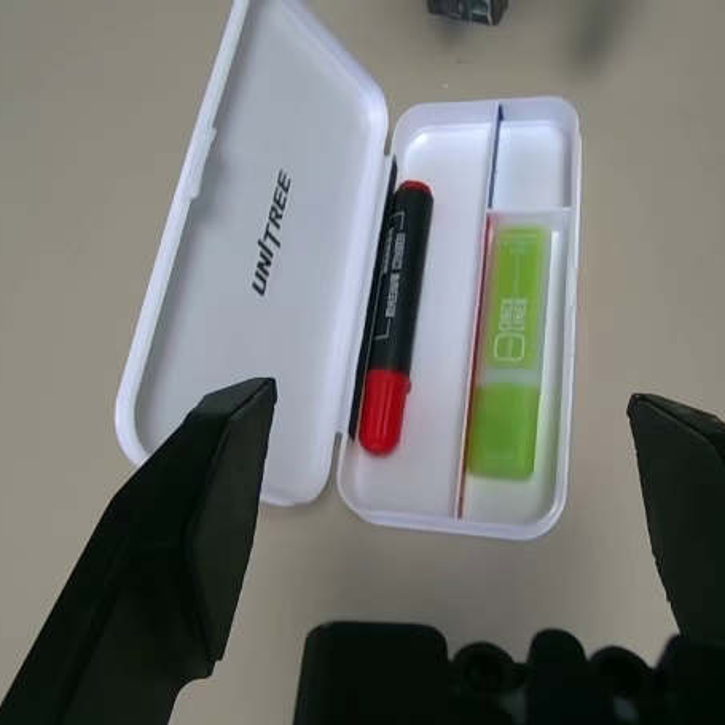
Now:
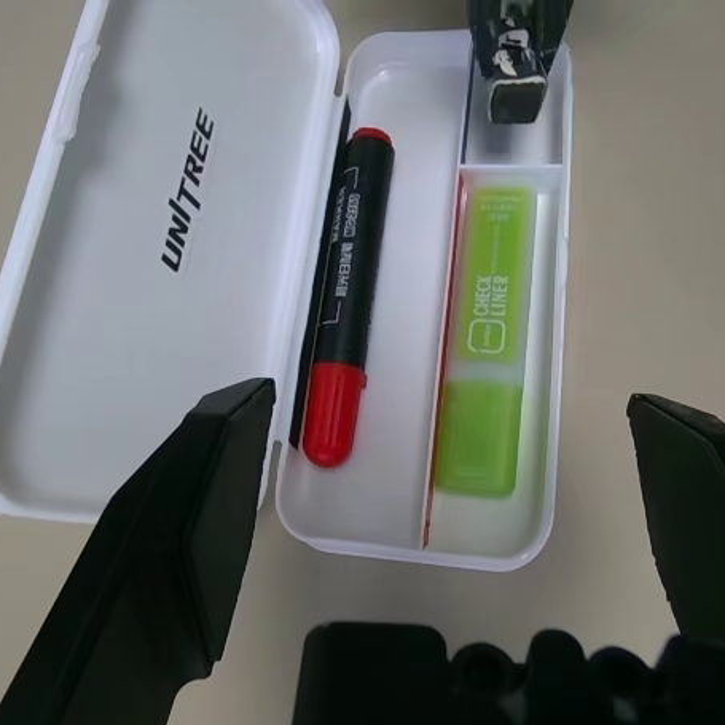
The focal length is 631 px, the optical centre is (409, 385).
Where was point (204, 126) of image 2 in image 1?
[284, 183]
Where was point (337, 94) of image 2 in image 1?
[385, 154]
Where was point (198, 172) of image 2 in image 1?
[279, 219]
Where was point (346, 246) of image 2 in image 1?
[394, 276]
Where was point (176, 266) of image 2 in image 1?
[262, 292]
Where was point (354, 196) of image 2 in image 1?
[400, 236]
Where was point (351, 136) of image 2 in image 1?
[398, 187]
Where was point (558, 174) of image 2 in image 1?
[568, 215]
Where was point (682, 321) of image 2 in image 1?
[674, 333]
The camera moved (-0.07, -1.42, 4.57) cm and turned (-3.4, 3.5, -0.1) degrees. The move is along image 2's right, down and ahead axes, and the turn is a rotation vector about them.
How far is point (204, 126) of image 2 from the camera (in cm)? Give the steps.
Same point in image 1: (284, 183)
Lens distortion: small
With the camera's turn undone = (284, 183) rotated by (3.4, -3.5, 0.1) degrees = (241, 137)
Parallax in x = 241 - 204 = 37 px
Pixels from centre = 241 - 409 = -168 px
Depth = (focal length * move right - pixels from centre * move ahead) / parallax = (631 * (-0.07) - (-168) * 4.57) / 37 = (-44.17 - (-767.76)) / 37 = 723.59 / 37 = 19.6 cm
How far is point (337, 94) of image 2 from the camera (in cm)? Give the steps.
Same point in image 1: (385, 154)
Lens distortion: small
With the camera's turn undone = (385, 154) rotated by (3.4, -3.5, 0.1) degrees = (346, 109)
Parallax in y = 109 - 94 = 15 px
Pixels from centre = 109 - 385 = -276 px
Depth = (focal length * move down - pixels from centre * move ahead) / parallax = (631 * (-1.42) - (-276) * 4.57) / 15 = (-896.02 - (-1261.32)) / 15 = 365.3 / 15 = 24.4 cm
